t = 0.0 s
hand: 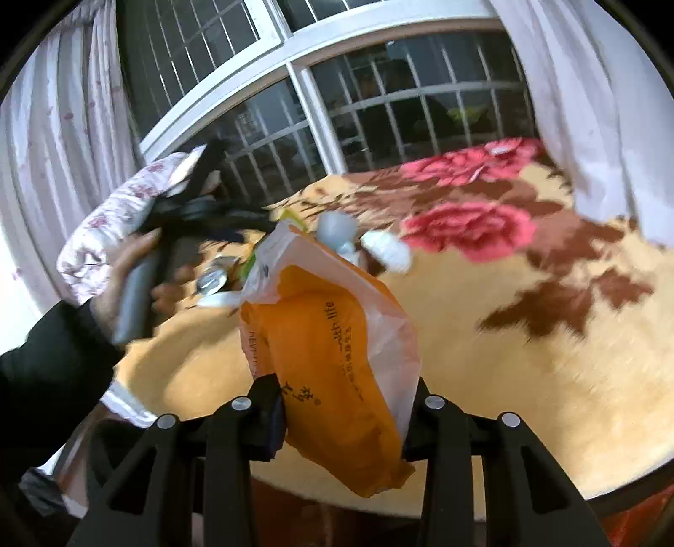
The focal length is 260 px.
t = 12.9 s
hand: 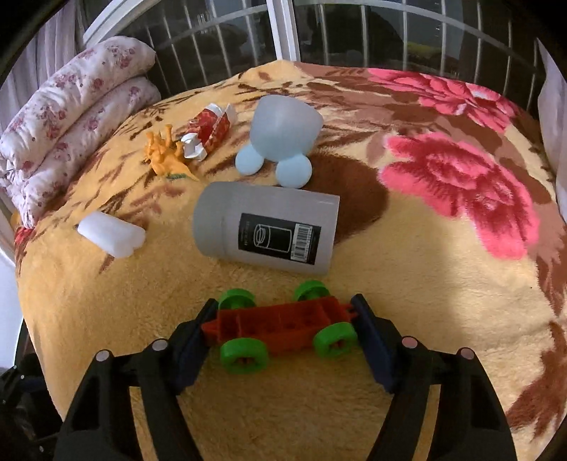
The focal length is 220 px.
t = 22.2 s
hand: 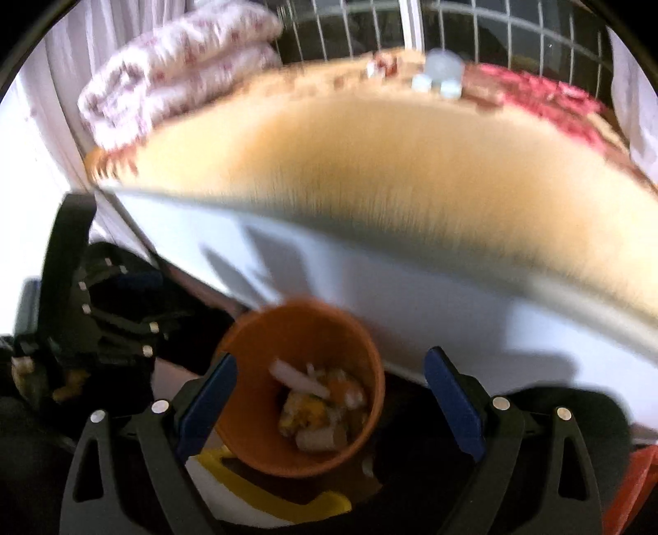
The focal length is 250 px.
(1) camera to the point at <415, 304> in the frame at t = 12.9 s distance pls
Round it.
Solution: about 4 inches
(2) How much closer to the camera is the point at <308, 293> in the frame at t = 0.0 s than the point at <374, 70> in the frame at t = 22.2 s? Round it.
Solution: 7 inches
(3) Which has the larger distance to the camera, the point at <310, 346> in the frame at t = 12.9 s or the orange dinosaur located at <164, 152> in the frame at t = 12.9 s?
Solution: the orange dinosaur located at <164, 152> in the frame at t = 12.9 s
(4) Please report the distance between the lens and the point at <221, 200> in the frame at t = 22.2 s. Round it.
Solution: about 8 inches
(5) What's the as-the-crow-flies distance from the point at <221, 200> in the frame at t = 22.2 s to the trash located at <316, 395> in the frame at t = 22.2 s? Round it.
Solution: about 15 inches
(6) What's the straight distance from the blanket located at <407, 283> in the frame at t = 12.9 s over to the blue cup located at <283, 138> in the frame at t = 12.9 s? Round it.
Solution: about 5 inches
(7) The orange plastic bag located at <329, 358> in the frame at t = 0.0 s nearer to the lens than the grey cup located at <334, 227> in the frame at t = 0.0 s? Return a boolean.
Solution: true
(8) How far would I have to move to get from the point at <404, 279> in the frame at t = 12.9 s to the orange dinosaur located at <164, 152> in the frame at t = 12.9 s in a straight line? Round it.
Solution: about 10 inches
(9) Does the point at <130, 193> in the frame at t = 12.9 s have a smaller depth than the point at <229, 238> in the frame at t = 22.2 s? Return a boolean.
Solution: true
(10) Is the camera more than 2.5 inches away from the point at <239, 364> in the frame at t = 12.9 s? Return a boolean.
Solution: true
